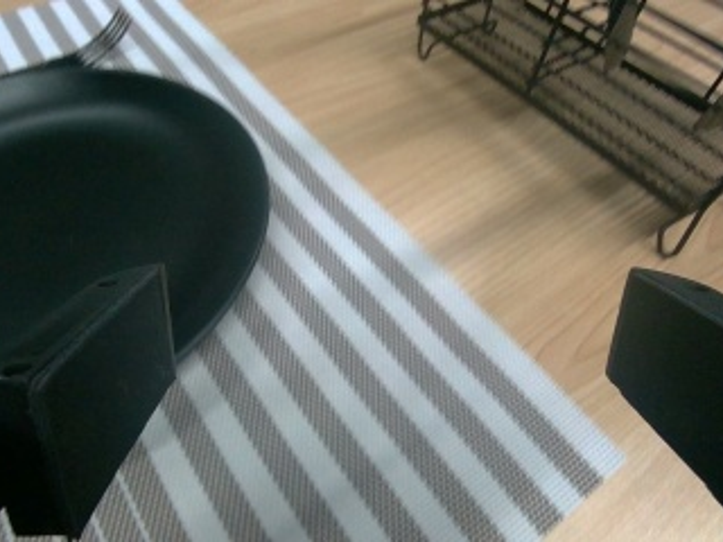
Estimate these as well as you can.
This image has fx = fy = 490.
- Distance from camera to the black plate at <37, 204> minus distance to the surface at <143, 391>: what is it? A rough figure will do.
- About 157 millimetres
- Distance from camera to the striped placemat at <398, 373> minus distance to the surface at <102, 369>: what is it? A rough figure will do.
- About 140 millimetres
- Of the surface at <518, 231> and the surface at <125, 486>, which sits deeper in the scene?
- The surface at <518, 231>
- depth of the surface at <218, 269>
A rough figure will do.
- About 210 millimetres
- depth of the surface at <330, 376>
A rough figure will do.
- About 205 millimetres
